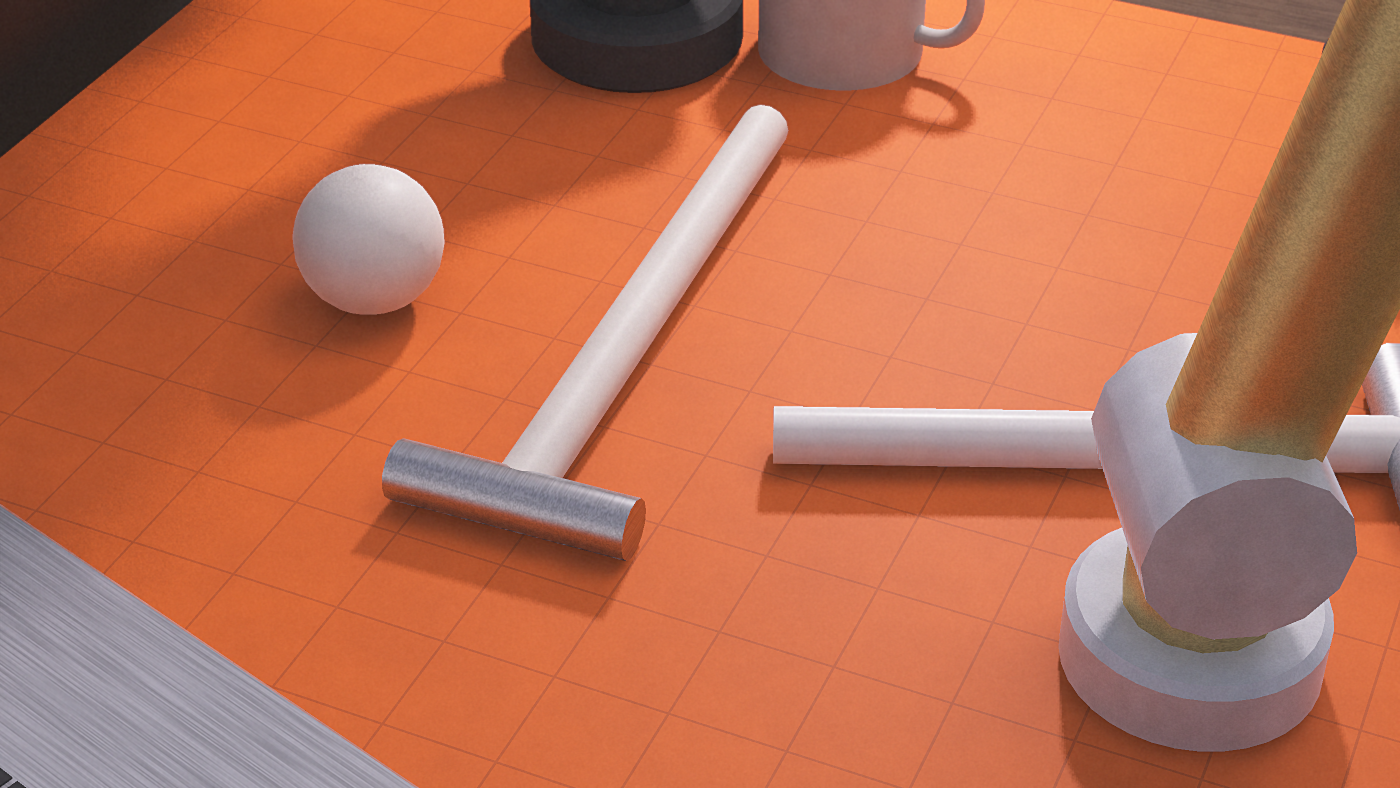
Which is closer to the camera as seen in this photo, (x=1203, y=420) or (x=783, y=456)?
(x=1203, y=420)

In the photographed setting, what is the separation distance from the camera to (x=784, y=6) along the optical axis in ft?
4.214

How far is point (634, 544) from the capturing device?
1.008m

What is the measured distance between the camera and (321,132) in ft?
4.164

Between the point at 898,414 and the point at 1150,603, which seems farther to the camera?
the point at 898,414

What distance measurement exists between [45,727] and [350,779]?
122mm

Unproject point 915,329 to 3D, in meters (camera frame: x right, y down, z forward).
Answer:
(0.101, -0.030, 1.133)

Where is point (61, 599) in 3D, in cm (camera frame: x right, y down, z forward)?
(-25.7, 8.3, 97.3)

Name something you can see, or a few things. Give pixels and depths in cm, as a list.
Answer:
- ball (368, 239): 109.5 cm

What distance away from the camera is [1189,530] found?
0.856 m

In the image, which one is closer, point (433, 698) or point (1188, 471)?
point (1188, 471)

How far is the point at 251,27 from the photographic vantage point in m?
1.355

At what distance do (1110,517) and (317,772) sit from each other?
0.354 meters

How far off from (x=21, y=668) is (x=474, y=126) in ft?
1.440

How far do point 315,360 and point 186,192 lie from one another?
16.3 centimetres

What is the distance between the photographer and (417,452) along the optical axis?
1.022m

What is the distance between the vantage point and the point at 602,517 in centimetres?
99.3

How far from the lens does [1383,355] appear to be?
107.5 centimetres
